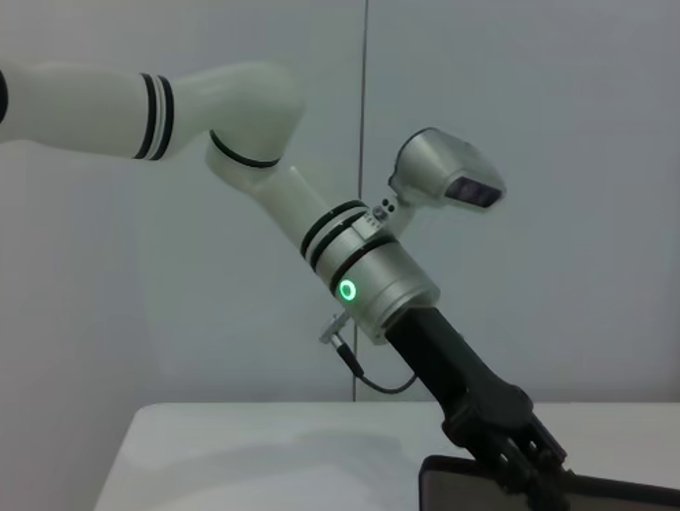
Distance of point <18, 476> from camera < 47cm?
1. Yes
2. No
2.

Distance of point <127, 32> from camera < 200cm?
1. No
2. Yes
2.

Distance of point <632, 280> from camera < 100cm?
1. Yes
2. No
1.

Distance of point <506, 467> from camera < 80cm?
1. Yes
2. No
1.

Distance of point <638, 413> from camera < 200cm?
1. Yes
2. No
1.

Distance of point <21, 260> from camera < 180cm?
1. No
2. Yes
2.

